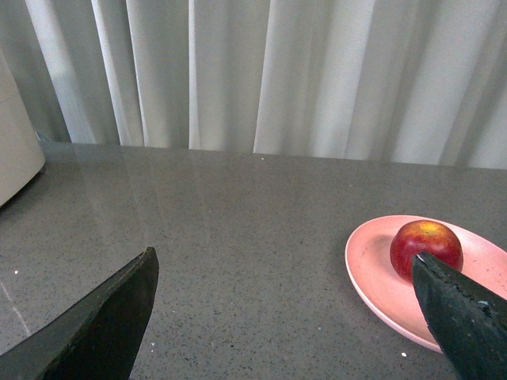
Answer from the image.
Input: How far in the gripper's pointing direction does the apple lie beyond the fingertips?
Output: Looks like 21.1 centimetres.
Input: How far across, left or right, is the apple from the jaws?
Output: 19.2 centimetres right to line up with the apple.
